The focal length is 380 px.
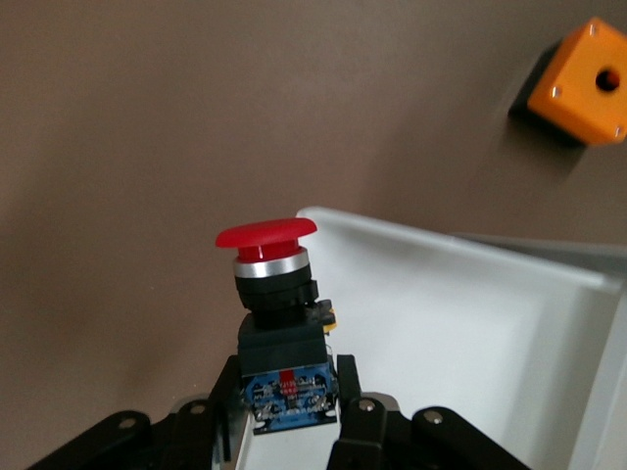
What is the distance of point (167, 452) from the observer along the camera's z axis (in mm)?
90

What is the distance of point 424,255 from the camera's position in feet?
0.934

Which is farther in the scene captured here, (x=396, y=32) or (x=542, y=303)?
(x=396, y=32)

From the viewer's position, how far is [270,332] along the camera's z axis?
136mm

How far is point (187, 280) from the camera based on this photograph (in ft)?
1.251

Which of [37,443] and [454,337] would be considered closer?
[454,337]

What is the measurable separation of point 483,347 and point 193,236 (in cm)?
27.8

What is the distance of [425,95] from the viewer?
37.2 centimetres

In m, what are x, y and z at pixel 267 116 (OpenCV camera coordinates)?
(-0.047, -0.118, 0.369)

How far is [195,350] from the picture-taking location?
0.387 meters

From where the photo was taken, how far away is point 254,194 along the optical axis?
1.233 ft

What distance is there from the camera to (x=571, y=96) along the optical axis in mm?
315

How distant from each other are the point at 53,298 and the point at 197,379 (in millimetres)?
165

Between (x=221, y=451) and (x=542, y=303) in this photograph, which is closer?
(x=221, y=451)

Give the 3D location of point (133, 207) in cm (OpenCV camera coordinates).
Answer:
(-18.0, -2.9, 37.2)

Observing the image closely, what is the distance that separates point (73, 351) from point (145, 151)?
0.215 metres

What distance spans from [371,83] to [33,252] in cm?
37.2

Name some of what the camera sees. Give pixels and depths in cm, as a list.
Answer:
- button (275, 298): 13.8 cm
